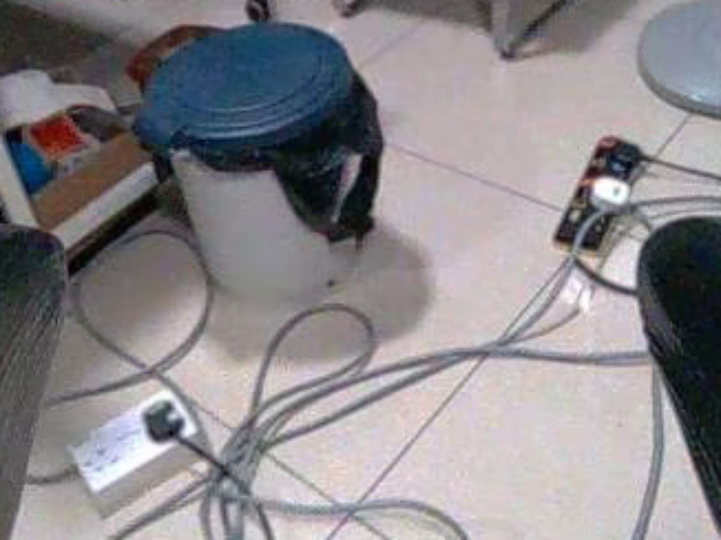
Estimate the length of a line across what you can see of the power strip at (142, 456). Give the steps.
Actual size: about 8.5 cm
Edge pixels: (118, 417), (159, 484)
Size in the image = sqrt((159 - 118)^2 + (484 - 417)^2) = 79 px
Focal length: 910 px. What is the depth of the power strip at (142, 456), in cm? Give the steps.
Distance from the camera = focal length * actual size / size in the image = 910 * 8.5 / 79 = 97.9 cm
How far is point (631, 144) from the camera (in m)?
1.273
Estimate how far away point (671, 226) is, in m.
0.096
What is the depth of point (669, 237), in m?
0.096
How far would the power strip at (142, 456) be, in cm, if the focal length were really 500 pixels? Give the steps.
Distance from the camera = focal length * actual size / size in the image = 500 * 8.5 / 79 = 53.8 cm
